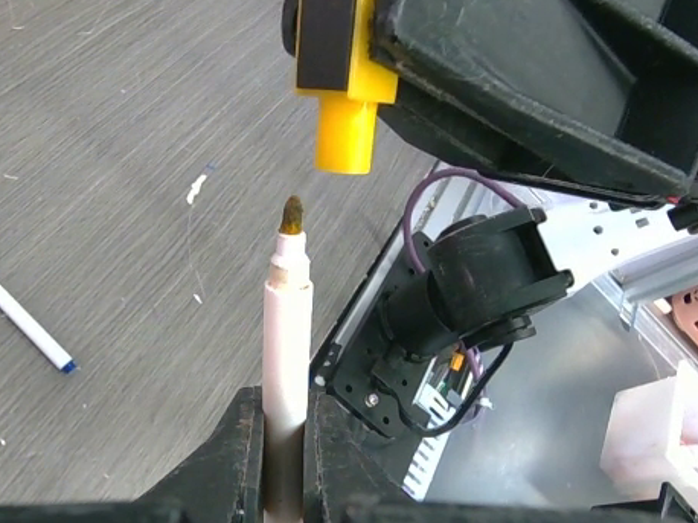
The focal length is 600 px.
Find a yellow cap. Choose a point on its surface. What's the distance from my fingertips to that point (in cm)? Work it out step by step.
Where the fingertips would meet: pixel (279, 404), depth ~ 14.9 cm
Yellow cap: pixel (346, 121), depth ~ 9.0 cm
Forward = object depth - fingertip depth = 9.0 - 14.9 = -5.9 cm
Right of the fingertips ~ 1.1 cm
Down from the fingertips ~ -4.9 cm
Straight-line distance = sqrt(forward**2 + right**2 + down**2) = sqrt((-5.9)**2 + 1.1**2 + (-4.9)**2) = 7.7 cm
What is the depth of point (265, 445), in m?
0.121
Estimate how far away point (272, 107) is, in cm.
52.7
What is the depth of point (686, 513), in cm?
49.8
